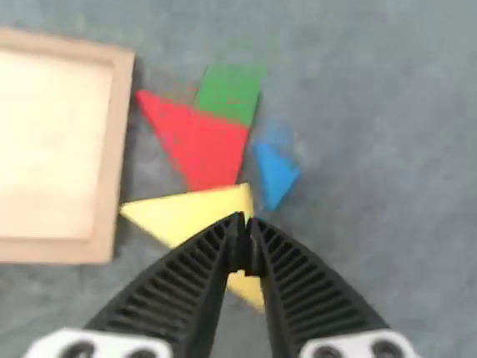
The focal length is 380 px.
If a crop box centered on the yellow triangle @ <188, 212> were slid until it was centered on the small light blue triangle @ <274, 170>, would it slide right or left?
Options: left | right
right
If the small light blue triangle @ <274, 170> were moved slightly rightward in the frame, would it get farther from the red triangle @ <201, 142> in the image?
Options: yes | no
yes
